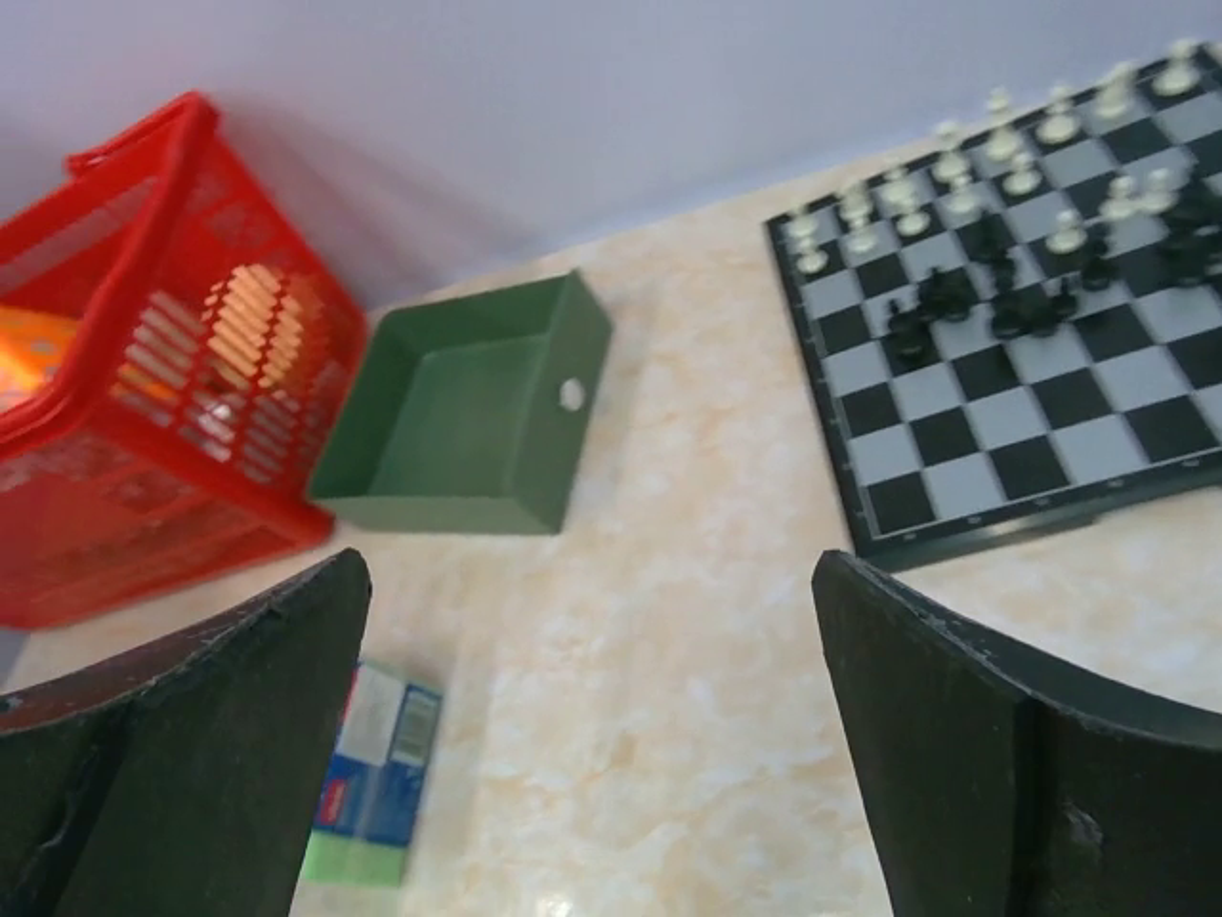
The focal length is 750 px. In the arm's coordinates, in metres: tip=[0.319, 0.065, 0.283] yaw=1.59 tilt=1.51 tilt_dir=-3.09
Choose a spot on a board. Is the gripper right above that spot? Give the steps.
Board: at (990, 444)
Spot straight below the gripper: (854, 813)
Error right in the picture: about 0.106 m
Error up in the picture: about 0.164 m
Picture right, in the arm's axes = (cos(yaw), sin(yaw)) = (cos(1.59), sin(1.59)) = (-0.019, 1.000)
Picture up, in the arm's axes = (-sin(yaw), cos(yaw)) = (-1.000, -0.019)
Move = error right * picture right + error up * picture up = 0.106 * (-0.019, 1.000) + 0.164 * (-1.000, -0.019) = (-0.166, 0.103) m
Goal = tip + move = (0.319, 0.065) + (-0.166, 0.103) = (0.153, 0.168) m
Distance to move = sqrt((-0.166)^2 + 0.103^2) = 0.195 m
Lined up (within 0.02 m)? 0.195 >= 0.02, so no
